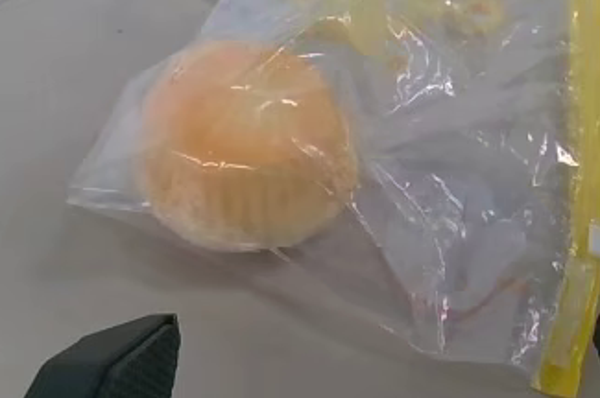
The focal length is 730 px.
Q: At what distance from the camera does the yellow strip appear? Write numbers in words.
A: Twenty-two centimetres.
Q: How wide does the hand have to open to take the grid-topped orange-yellow bun? Write numbers in words.
A: Five centimetres.
Q: How much distance lies between the yellow strip @ 591,83 and the grid-topped orange-yellow bun @ 248,166, point to point? Write numbers in words.
A: Eleven centimetres.
